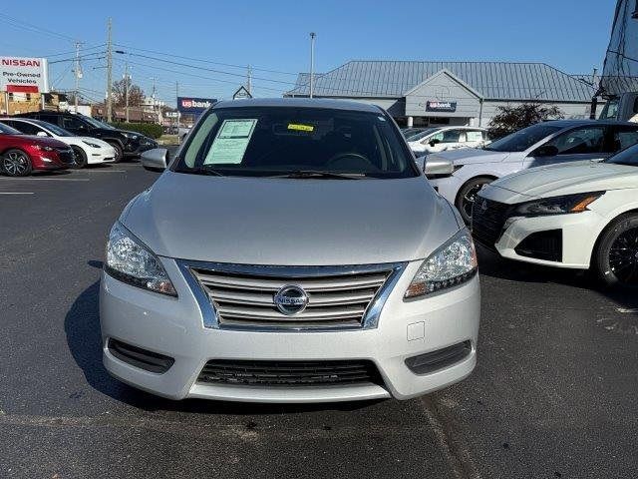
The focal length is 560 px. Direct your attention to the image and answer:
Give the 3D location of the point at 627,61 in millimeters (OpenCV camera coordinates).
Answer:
(11069, -6384, 20141)

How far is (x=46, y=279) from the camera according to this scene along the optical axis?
5074mm

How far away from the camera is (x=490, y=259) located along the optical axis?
631cm

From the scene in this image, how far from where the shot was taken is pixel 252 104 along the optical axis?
4410mm

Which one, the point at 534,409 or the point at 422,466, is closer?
the point at 422,466

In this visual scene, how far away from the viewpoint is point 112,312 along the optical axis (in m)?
2.57

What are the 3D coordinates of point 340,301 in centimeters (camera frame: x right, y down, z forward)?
(9, 27, 240)

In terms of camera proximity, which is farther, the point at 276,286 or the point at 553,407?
the point at 553,407

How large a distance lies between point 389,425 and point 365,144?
198cm

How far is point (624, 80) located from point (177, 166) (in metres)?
20.9

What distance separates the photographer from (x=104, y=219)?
27.5 ft

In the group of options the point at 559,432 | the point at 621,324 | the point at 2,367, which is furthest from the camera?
the point at 621,324

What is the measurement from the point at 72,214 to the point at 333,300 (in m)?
7.49

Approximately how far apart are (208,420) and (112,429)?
461mm

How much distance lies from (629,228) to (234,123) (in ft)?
11.7

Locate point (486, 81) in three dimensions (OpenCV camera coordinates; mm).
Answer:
(14820, -13941, 49531)

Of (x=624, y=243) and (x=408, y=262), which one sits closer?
(x=408, y=262)

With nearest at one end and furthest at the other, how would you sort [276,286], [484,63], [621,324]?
[276,286]
[621,324]
[484,63]

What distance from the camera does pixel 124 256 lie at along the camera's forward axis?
8.68 feet

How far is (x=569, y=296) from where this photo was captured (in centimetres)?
501

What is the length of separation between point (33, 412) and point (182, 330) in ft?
3.63

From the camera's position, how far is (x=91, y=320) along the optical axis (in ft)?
13.3

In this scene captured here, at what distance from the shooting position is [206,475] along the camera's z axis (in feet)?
7.94
